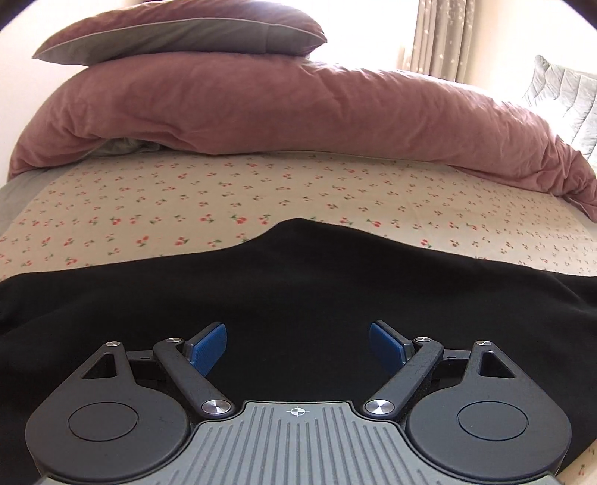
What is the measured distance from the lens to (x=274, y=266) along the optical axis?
225mm

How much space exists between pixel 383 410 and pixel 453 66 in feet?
8.694

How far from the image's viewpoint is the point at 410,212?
0.351m

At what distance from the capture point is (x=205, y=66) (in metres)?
0.360

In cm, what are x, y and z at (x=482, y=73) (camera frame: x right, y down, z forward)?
(153.8, -155.2, 156.6)

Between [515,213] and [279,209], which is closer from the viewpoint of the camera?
[279,209]

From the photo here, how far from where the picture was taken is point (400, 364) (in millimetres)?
98

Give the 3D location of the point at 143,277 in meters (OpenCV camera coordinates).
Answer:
(-0.119, 0.015, 0.191)

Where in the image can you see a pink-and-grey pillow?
[186,30]

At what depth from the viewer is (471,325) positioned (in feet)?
0.654

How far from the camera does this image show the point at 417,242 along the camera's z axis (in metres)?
0.301

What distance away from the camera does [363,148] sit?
0.446 meters

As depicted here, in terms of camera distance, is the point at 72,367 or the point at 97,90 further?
the point at 97,90

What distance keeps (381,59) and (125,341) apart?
2481 millimetres

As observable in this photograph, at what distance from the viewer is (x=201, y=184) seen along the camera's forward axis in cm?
35.6

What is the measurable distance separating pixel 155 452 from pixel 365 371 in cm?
14.9

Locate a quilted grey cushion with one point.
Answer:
(559, 96)

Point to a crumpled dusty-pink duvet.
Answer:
(299, 111)

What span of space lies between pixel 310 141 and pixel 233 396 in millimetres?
395

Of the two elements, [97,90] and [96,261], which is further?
[97,90]
